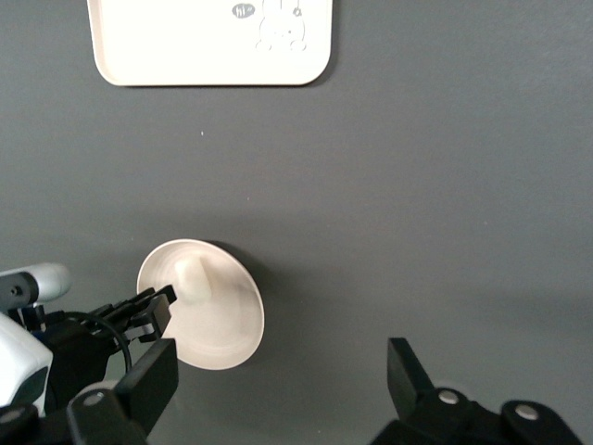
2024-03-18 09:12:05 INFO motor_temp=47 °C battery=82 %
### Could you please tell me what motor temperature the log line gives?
47 °C

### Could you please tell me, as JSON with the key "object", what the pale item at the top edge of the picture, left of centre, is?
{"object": "white rectangular tray with rounded corners"}

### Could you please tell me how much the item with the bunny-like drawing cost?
I'm sorry, but the photo can't show what it cost.

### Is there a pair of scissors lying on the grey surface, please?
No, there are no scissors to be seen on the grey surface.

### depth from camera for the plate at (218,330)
52.4 centimetres

